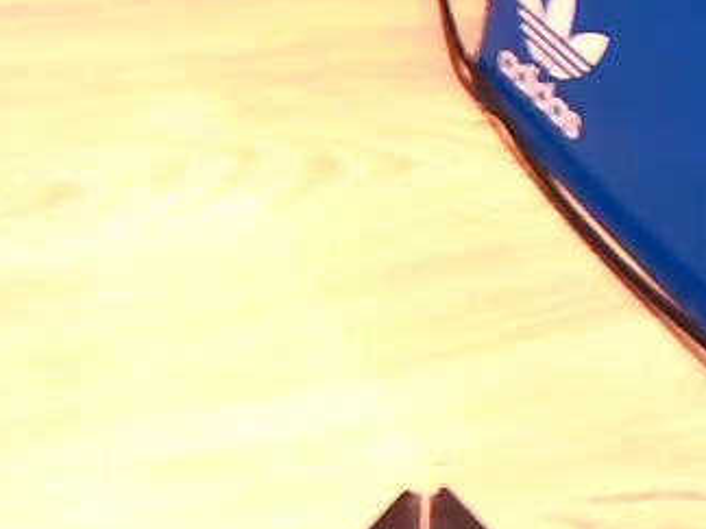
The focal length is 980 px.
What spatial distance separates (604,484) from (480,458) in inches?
1.36

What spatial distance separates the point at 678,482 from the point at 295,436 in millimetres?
107

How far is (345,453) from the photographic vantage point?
0.26 m

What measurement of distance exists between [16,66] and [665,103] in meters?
0.24

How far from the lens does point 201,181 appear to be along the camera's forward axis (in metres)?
0.35

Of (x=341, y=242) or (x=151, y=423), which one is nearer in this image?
(x=151, y=423)

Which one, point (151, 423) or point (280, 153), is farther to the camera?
point (280, 153)

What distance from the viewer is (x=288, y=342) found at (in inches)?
11.53

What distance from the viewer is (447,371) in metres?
0.29

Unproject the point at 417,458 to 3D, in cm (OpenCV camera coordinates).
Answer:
(1.7, 5.3, 26.5)

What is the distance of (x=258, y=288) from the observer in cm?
31.0

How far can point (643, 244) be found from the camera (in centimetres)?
32.8

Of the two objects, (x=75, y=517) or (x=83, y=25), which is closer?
(x=75, y=517)

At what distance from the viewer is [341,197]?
0.35 m

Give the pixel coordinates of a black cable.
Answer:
(639,281)

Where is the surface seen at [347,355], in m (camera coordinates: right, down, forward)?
(-0.002, 0.027, 0.291)

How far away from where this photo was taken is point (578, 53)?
0.34m

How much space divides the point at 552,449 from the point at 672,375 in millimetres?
52
